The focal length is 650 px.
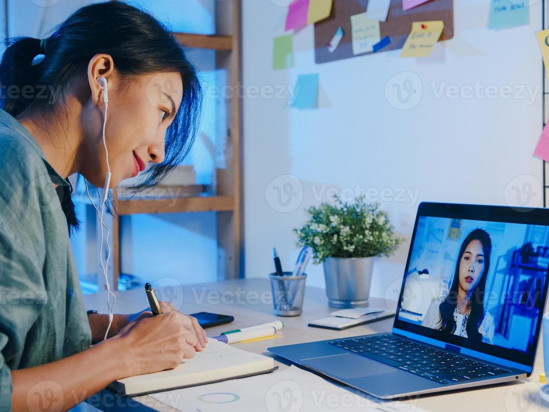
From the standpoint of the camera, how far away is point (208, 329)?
113cm

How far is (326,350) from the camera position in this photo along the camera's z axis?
0.96 m

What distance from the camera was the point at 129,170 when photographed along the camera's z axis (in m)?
0.98

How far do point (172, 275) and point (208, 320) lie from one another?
2.69ft

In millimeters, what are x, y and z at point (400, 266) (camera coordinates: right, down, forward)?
(276, 131, 1431)

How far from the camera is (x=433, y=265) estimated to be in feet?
3.50

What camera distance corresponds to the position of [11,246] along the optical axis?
677mm

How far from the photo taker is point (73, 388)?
0.74 meters

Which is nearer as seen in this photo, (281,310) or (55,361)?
(55,361)

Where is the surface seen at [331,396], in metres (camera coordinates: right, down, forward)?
(0.07, 0.23, 0.78)

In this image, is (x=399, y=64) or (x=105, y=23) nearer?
(x=105, y=23)

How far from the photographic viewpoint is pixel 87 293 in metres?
1.76

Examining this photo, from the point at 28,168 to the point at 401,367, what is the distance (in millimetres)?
538

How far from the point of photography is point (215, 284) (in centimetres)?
163

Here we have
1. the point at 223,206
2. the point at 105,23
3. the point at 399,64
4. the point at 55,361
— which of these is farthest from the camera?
the point at 223,206

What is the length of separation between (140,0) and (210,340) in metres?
1.11

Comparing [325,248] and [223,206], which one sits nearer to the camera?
[325,248]

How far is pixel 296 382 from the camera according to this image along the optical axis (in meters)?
0.83

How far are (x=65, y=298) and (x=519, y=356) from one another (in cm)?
59

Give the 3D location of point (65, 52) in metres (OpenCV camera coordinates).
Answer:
(-0.30, -0.22, 0.91)

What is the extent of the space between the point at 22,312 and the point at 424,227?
686 mm

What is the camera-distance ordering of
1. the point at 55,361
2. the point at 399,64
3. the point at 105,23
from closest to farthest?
the point at 55,361 < the point at 105,23 < the point at 399,64

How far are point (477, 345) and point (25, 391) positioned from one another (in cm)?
60
